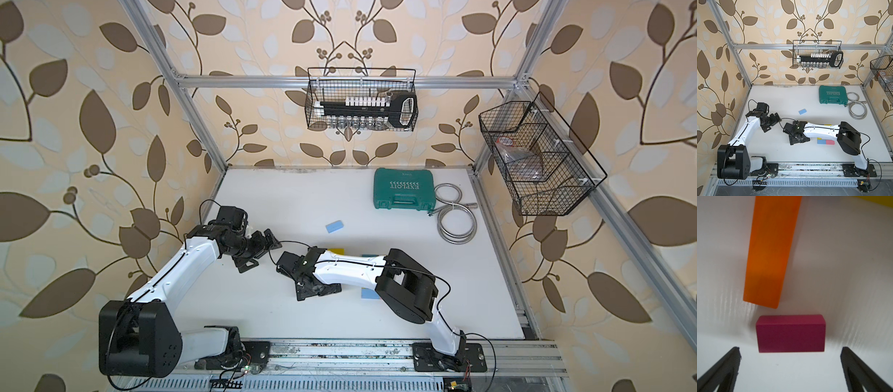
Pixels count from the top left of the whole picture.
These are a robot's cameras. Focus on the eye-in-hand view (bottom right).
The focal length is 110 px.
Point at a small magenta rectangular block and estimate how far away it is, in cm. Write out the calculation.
Position in the image: (790, 333)
Edges: (756, 334), (825, 333)
Size in pixels = √((825 − 756)² + (334 − 333)²) = 69 px
Physical size ≈ 6.0 cm
Depth = focal length × physical size ÷ size in pixels = 110 × 6.0 ÷ 69 = 9.6 cm
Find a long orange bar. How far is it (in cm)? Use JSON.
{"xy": [769, 252], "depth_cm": 8.2}
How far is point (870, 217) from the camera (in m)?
0.087
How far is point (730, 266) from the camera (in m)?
0.094
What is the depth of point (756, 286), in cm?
8.7
